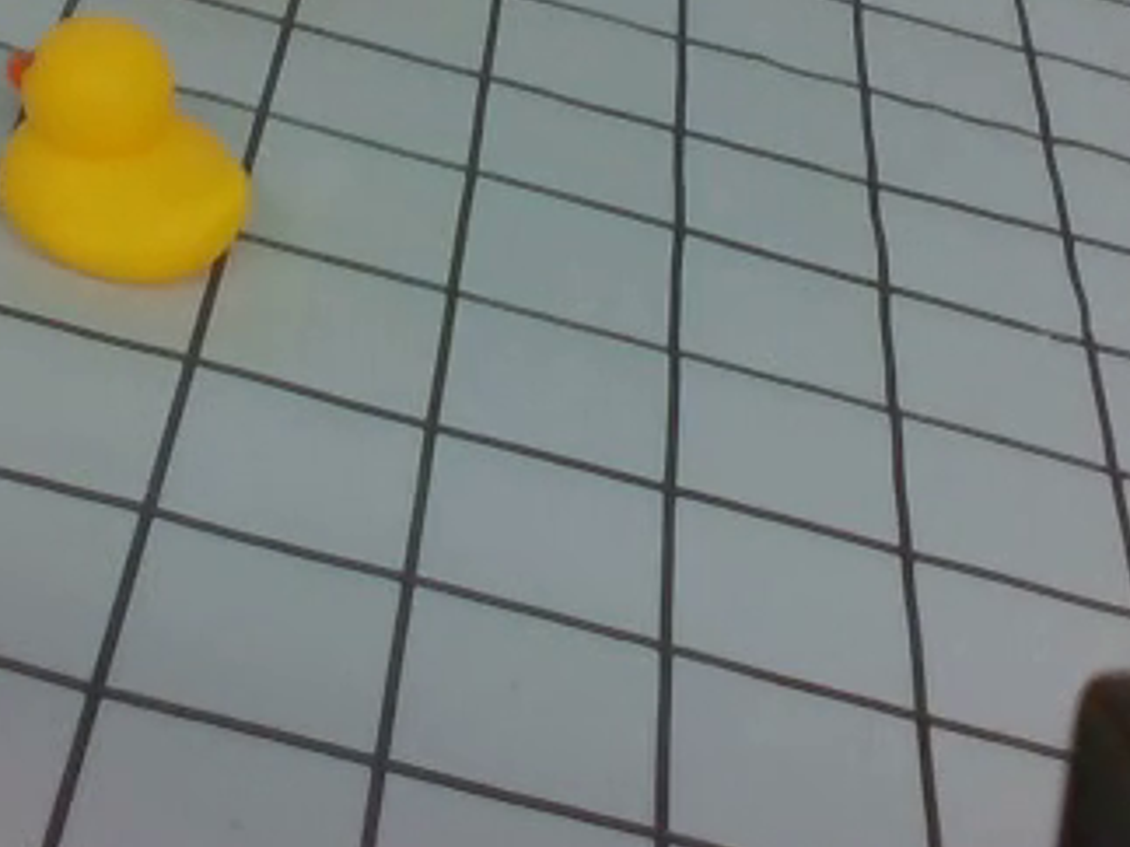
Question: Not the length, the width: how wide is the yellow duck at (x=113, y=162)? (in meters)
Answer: 0.040 meters

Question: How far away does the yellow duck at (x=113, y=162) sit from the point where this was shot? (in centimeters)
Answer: 40.4 centimeters

